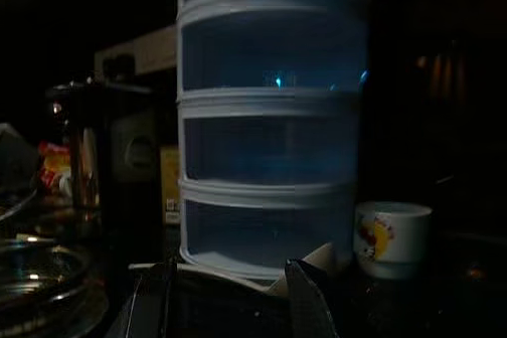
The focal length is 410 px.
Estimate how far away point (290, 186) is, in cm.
45.3
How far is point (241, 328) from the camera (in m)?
0.37
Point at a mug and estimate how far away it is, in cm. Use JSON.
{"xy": [391, 229], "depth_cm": 47.3}
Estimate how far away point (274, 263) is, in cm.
49.2
